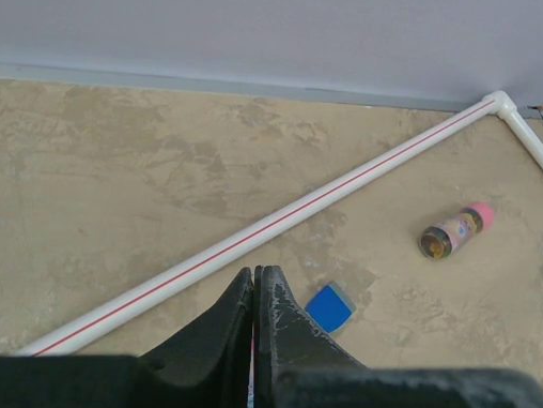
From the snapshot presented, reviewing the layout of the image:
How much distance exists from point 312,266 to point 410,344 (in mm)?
153

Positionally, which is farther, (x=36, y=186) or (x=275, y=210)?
(x=275, y=210)

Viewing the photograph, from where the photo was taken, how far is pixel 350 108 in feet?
2.25

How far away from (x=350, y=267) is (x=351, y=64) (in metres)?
0.29

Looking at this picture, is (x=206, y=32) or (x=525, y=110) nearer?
(x=206, y=32)

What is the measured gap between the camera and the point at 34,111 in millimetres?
507

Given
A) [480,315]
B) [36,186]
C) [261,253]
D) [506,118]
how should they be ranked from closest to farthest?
1. [36,186]
2. [261,253]
3. [480,315]
4. [506,118]

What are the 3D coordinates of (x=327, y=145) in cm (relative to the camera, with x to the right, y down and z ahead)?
(7.9, -8.2, 63.8)

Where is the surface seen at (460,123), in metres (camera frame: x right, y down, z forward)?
(0.306, -0.130, 0.731)

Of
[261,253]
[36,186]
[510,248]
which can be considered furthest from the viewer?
[510,248]

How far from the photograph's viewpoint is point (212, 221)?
0.53m

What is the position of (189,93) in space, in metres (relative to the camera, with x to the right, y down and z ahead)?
(-0.104, -0.141, 0.591)

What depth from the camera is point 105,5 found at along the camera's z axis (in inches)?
19.19

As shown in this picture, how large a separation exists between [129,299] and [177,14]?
0.31 m

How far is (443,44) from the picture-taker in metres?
0.66

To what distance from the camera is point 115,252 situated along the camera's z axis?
18.65 inches

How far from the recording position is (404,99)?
0.75 m

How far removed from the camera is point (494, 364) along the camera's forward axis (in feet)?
1.91

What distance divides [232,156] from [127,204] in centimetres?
14.2

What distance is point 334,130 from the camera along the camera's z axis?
654 mm

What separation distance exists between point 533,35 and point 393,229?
14.80 inches

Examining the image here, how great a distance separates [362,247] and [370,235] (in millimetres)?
24
